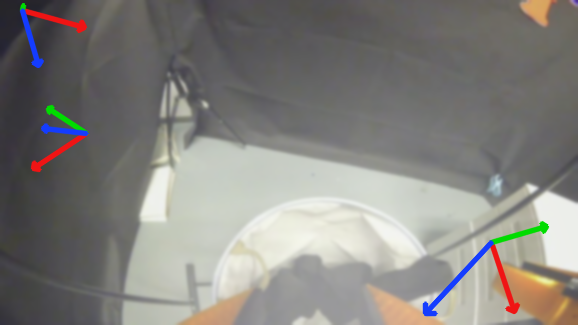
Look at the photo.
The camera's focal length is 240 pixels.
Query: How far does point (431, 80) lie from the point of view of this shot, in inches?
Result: About 25.1 in
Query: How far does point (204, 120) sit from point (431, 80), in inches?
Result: About 34.3 in
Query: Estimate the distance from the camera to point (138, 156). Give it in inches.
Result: About 28.8 in
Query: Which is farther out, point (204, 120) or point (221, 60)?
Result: Point (204, 120)
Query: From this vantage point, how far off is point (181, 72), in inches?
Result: About 28.5 in
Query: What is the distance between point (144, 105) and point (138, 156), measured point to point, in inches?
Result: About 8.3 in
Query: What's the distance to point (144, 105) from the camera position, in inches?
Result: About 26.5 in
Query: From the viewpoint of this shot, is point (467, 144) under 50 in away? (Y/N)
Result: Y
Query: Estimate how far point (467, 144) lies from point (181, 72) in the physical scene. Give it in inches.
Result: About 45.1 in
